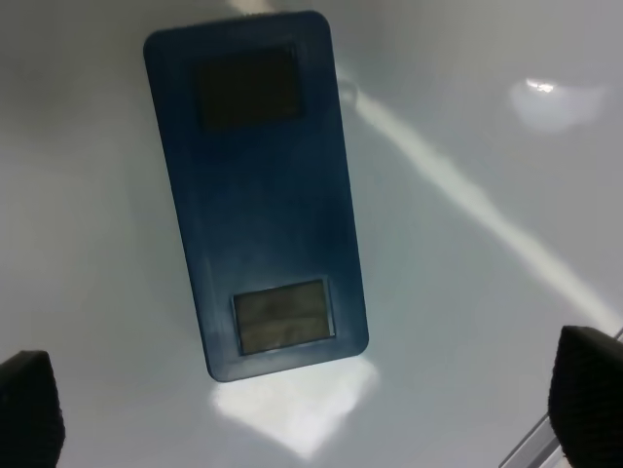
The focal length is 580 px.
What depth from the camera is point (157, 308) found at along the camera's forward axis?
0.681 feet

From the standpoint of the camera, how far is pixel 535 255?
0.221 metres

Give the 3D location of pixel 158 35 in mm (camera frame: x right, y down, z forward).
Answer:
(-42, -56, 164)

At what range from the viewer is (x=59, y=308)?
20.3 cm

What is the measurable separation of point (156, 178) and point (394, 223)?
0.278ft

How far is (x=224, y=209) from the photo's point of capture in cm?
17.7

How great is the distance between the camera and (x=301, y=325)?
0.187 meters

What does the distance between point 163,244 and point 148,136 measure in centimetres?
3.6

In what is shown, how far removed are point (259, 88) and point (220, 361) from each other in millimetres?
85

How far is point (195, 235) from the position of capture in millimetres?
179

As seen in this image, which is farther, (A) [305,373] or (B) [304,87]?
(A) [305,373]

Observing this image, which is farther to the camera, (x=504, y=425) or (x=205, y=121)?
(x=504, y=425)

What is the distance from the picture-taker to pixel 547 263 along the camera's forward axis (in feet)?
0.730

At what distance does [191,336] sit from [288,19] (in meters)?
0.113

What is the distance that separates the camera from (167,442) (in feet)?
0.719

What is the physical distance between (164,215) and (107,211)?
0.061ft

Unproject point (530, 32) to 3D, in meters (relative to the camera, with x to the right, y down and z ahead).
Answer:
(0.076, -0.070, 0.203)

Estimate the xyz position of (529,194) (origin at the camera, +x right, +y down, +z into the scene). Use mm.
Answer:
(80, -16, 216)

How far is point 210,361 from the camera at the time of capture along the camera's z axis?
0.608 feet

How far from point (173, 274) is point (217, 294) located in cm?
3.1
